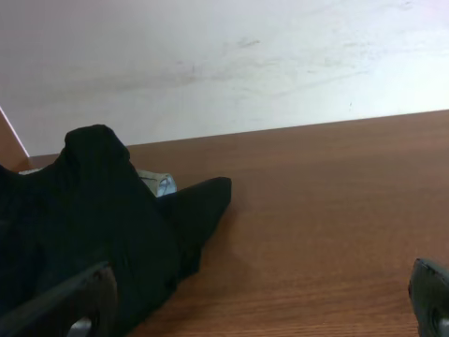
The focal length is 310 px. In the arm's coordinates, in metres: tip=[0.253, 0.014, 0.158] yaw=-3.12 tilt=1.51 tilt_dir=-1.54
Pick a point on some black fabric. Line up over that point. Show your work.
Black fabric: pixel (41, 243)
Spot straight below the gripper: below the picture
Error right in the picture ≈ -0.218 m
Error up in the picture ≈ 0.139 m
Picture right, in the arm's axes = (cos(yaw), sin(yaw)) = (cos(-3.12), sin(-3.12)) = (-1.000, -0.022)
Picture up, in the arm's axes = (-sin(yaw), cos(yaw)) = (0.022, -1.000)
Move = error right × picture right + error up × picture up = -0.218 × (-1.000, -0.022) + 0.139 × (0.022, -1.000) = (0.221, -0.134) m
New position = tip + move = (0.253, 0.014) + (0.221, -0.134) = (0.474, -0.120) m
Length of the move = √(0.221² + (-0.134)²) = 0.258 m
Lined up before moving (within 0.02 m)? 0.258 ≥ 0.02, so no
